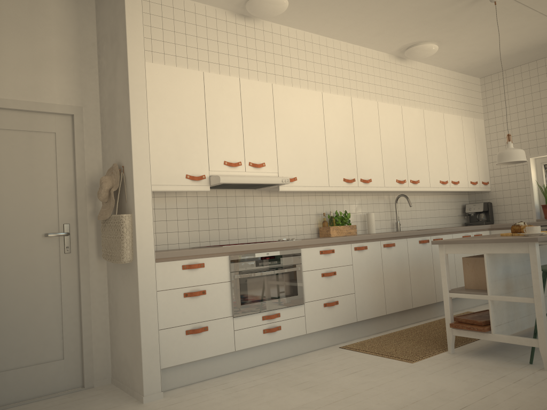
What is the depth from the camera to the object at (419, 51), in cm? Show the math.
Edges: (404, 54), (438, 48)
Real span across the line of sight ~ 37.5 cm
Apparent span = sqrt((438 - 404)**2 + (54 - 48)**2) = 35 px
Focal length ~ 470 px
Distance from the camera = focal length * real span / apparent span = 470 * 37.5 / 35 = 503.6 cm
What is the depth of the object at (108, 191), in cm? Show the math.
Edges: (113, 164), (103, 220)
Real span across the line of sight ~ 39.1 cm
Apparent span = sqrt((113 - 103)**2 + (220 - 164)**2) = 57 px
Distance from the camera = focal length * real span / apparent span = 470 * 39.1 / 57 = 322.4 cm
